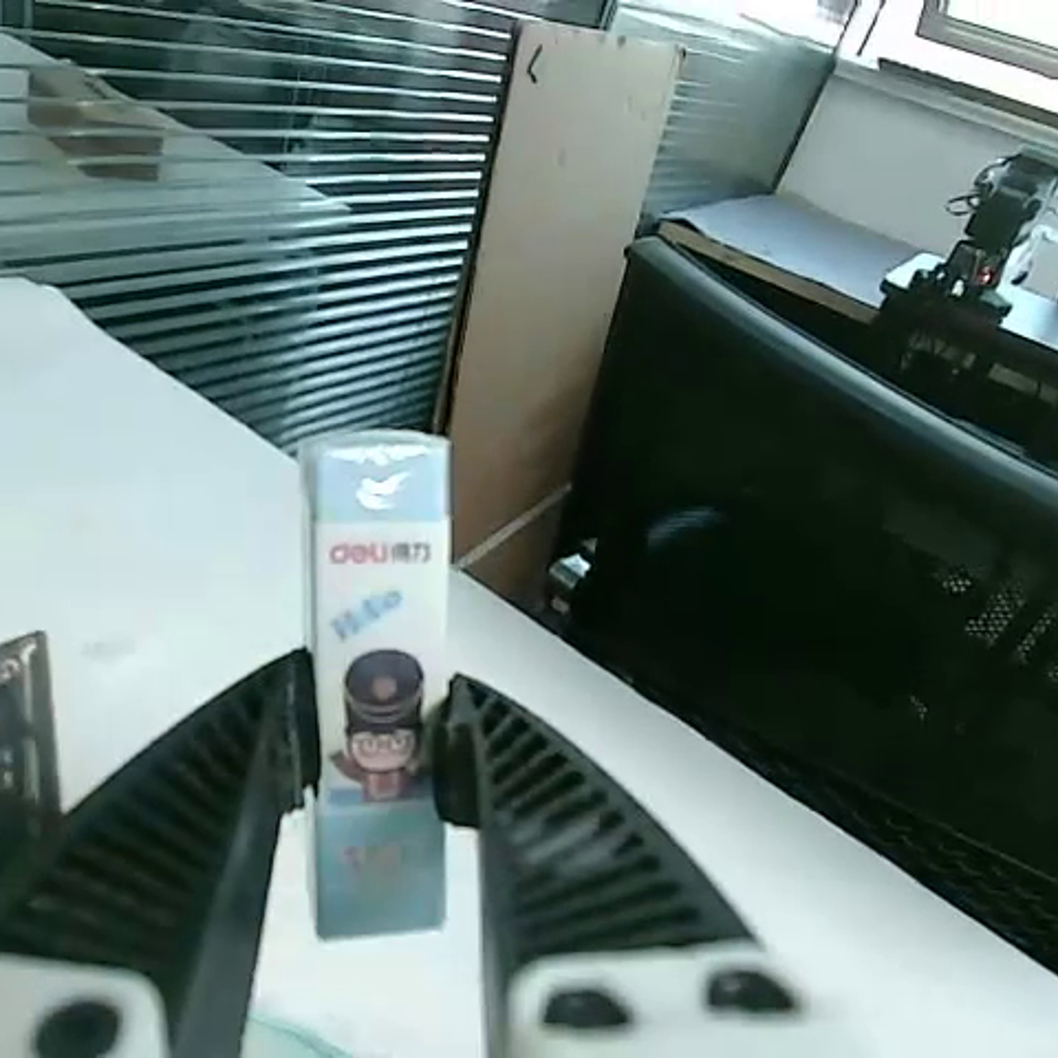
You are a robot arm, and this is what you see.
How far off is the pale blue eraser block from whoever took this picture in centimeters? A rough figure will do. 14 centimeters
What's the pale blue eraser block's width in centimeters? A rough figure will do. 2 centimeters
